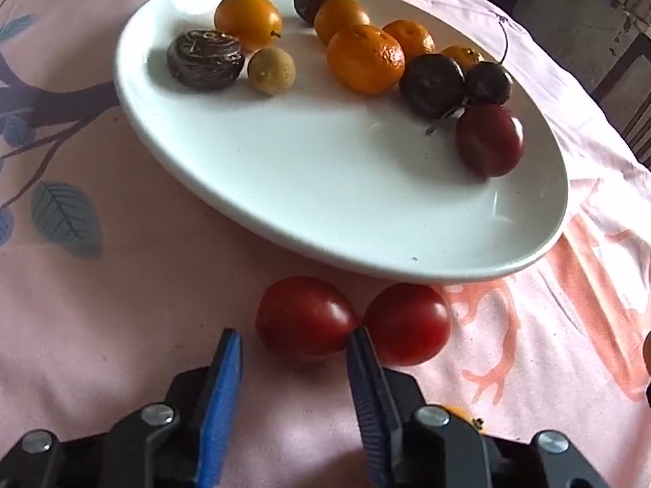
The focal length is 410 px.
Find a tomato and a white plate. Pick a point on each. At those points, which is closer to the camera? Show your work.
Tomato: pixel (301, 318), depth ≈ 12.3 cm
White plate: pixel (342, 178), depth ≈ 18.4 cm
Compare the depths: 12.3 < 18.4
Answer: tomato
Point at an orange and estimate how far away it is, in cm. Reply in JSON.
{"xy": [367, 61], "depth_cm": 20.3}
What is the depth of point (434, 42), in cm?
26.7
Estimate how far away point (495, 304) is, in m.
0.172
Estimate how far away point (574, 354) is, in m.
0.166
